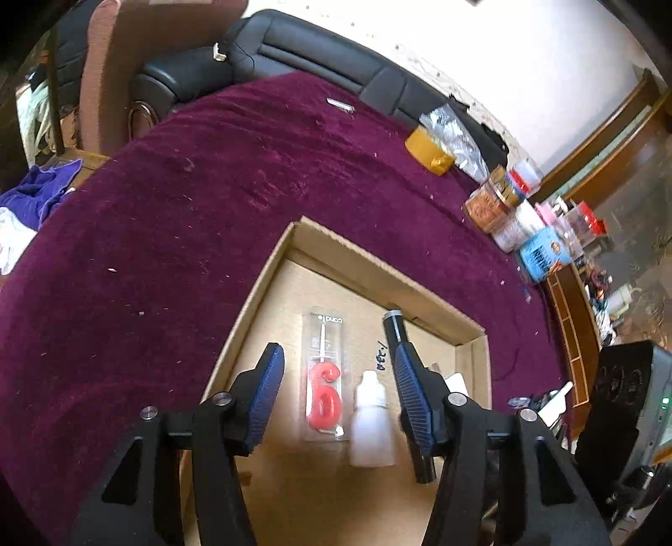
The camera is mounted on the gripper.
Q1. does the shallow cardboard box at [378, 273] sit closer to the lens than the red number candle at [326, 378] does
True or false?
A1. False.

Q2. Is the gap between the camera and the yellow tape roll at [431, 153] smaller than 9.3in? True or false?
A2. False.

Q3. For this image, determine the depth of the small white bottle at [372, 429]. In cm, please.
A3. Roughly 13.3cm.

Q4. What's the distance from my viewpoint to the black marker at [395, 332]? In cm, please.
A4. It's roughly 19.0cm from the lens.

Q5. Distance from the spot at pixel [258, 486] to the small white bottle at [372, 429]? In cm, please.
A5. They're about 7.4cm apart.

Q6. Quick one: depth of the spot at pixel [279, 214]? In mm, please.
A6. The camera is 204mm from the spot at pixel [279, 214].

